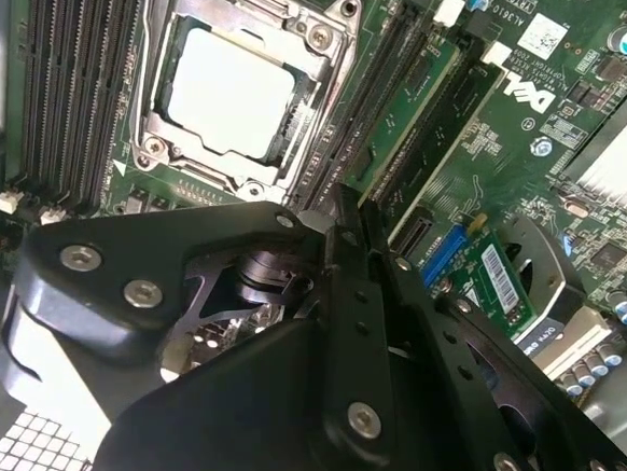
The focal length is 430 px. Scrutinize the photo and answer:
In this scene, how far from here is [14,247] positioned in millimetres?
229

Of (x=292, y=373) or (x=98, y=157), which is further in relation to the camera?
(x=98, y=157)

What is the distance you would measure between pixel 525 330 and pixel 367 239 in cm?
5.6

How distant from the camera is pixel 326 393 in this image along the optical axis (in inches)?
2.63

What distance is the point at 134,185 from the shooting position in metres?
0.201

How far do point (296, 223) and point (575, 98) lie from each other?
0.120 m

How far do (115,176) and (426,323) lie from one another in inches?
6.37

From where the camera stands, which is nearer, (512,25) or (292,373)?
(292,373)

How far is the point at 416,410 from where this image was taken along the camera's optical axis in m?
0.080

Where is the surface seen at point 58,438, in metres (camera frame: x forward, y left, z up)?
(0.199, 0.119, -0.095)

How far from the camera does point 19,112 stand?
0.612 feet

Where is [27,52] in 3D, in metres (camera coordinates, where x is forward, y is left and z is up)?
(0.170, 0.115, 0.074)

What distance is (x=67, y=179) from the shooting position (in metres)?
0.199

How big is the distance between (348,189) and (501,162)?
0.221ft

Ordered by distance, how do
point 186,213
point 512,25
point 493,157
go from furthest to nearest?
point 493,157
point 512,25
point 186,213

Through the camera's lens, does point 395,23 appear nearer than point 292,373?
No

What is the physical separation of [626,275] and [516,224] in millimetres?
84

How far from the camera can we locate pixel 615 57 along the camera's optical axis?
0.491 ft

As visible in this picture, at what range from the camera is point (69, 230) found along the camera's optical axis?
0.079 meters

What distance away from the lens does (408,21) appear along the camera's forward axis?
150mm

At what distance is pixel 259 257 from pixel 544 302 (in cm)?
8.8

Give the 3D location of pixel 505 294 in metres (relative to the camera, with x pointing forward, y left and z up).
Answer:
(0.144, -0.065, -0.020)

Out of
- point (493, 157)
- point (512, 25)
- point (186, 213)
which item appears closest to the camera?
point (186, 213)
